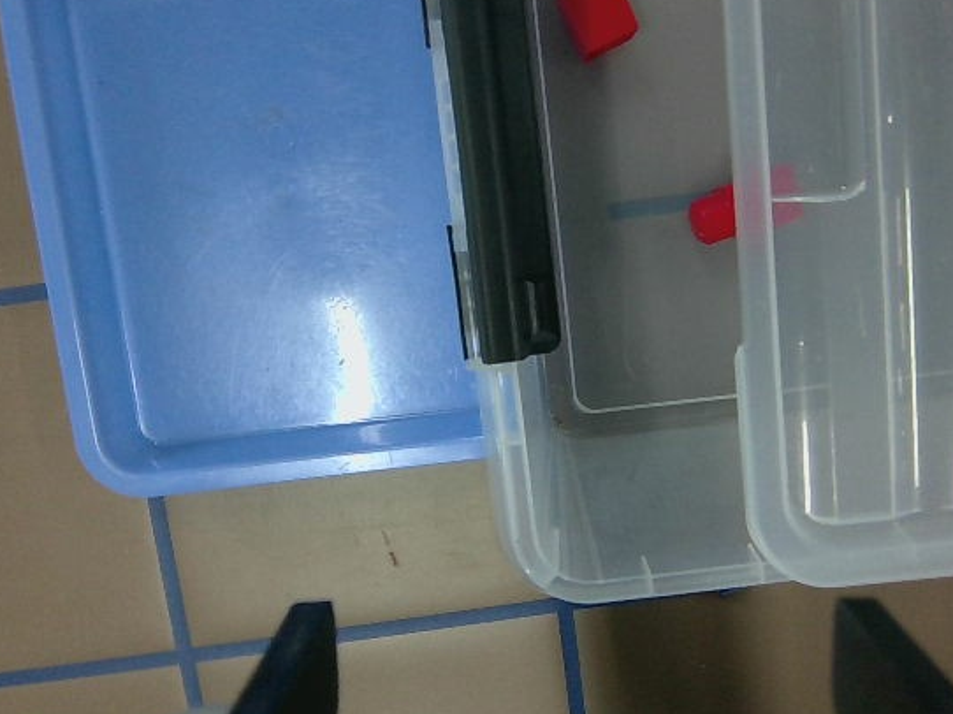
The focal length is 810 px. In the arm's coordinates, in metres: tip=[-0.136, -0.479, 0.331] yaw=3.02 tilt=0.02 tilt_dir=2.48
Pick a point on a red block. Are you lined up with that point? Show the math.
Red block: pixel (595, 4)
Where the gripper would land: (538, 347)
Gap right in the image ≈ 0.031 m
Gap up in the image ≈ 0.189 m
Image right, in the arm's axes = (cos(yaw), sin(yaw)) = (cos(3.02), sin(3.02)) = (-0.993, 0.121)
Image up, in the arm's axes = (-sin(yaw), cos(yaw)) = (-0.121, -0.993)
Move = gap right × image right + gap up × image up = 0.031 × (-0.993, 0.121) + 0.189 × (-0.121, -0.993) = (-0.054, -0.184) m
Goal = tip + move = (-0.136, -0.479) + (-0.054, -0.184) = (-0.190, -0.663) m
Length of the move = √((-0.054)² + (-0.184)²) = 0.192 m
Lined up (within 0.02 m)? 0.192 ≥ 0.02, so no
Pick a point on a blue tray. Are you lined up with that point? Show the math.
Blue tray: pixel (218, 57)
Where the gripper would land: (538, 347)
Gap right in the image ≈ -0.180 m
Gap up in the image ≈ 0.170 m
Image right, in the arm's axes = (cos(yaw), sin(yaw)) = (cos(3.02), sin(3.02)) = (-0.993, 0.121)
Image up, in the arm's axes = (-sin(yaw), cos(yaw)) = (-0.121, -0.993)
Move = gap right × image right + gap up × image up = -0.180 × (-0.993, 0.121) + 0.170 × (-0.121, -0.993) = (0.158, -0.191) m
Goal = tip + move = (-0.136, -0.479) + (0.158, -0.191) = (0.022, -0.670) m
Length of the move = √(0.158² + (-0.191)²) = 0.248 m
Lined up (within 0.02 m)? 0.248 ≥ 0.02, so no
